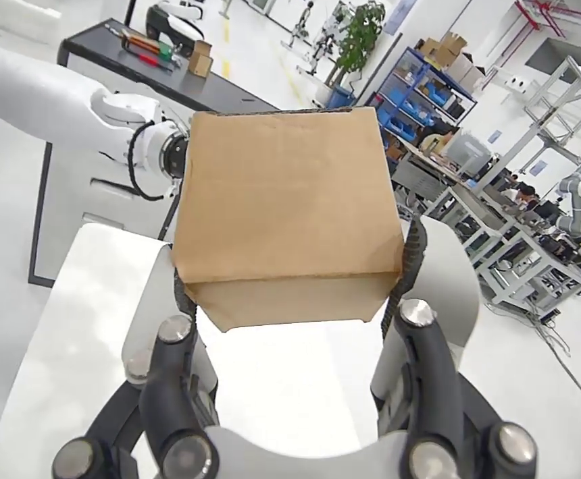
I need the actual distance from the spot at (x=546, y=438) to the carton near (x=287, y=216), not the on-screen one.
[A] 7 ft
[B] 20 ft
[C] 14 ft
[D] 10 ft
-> D
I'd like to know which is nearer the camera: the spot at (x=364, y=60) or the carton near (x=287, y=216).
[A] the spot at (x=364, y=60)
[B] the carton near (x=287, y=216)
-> B
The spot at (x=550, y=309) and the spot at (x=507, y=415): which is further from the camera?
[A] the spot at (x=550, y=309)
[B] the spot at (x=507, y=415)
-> A
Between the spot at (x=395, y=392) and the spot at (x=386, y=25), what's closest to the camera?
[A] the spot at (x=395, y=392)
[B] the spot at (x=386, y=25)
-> A
